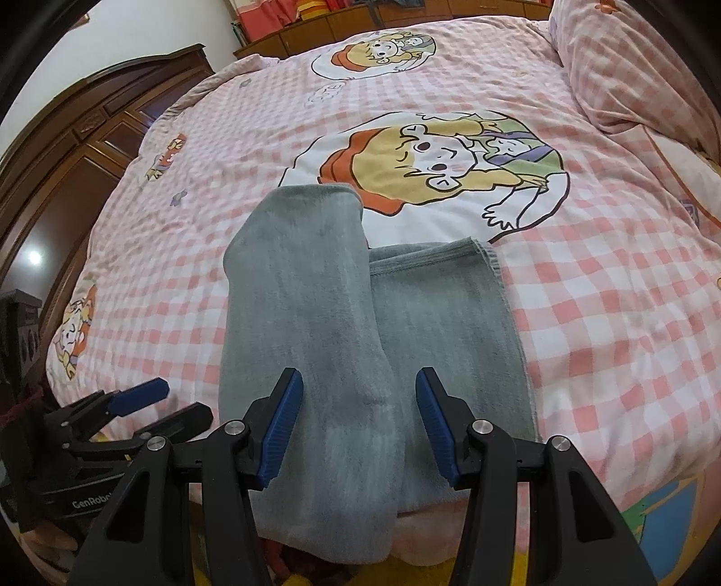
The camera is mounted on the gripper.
**Camera distance of point 566,435? Report lengths in centimetres. Round it. Spell it out.**
eleven centimetres

**How much depth separates point 276,398 from point 478,289? Report lengths in centimetres. Round it. Spell it out.**
five centimetres

**Next: point 153,369 or point 349,418, which is closer to the camera?**
point 349,418

**Estimate the camera's range to point 501,103. Report lengths in centimetres. Round it. Spell it out.**
twenty-nine centimetres

**What's the camera depth reading for point 578,302? Report lengths in centimetres. Round it. Spell it out.**
fourteen centimetres

